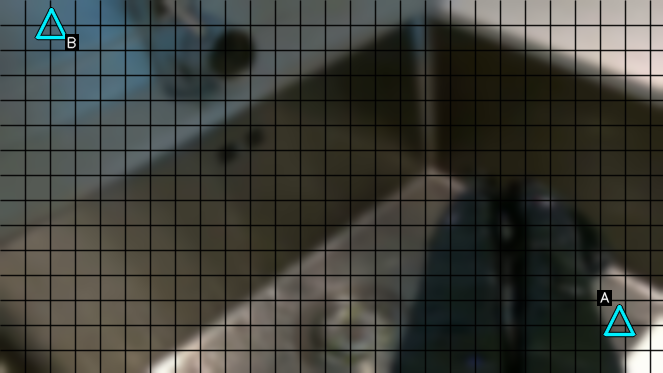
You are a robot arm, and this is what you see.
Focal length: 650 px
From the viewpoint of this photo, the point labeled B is 60cm away.
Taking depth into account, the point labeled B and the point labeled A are 59cm apart.
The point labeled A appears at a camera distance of 62cm.
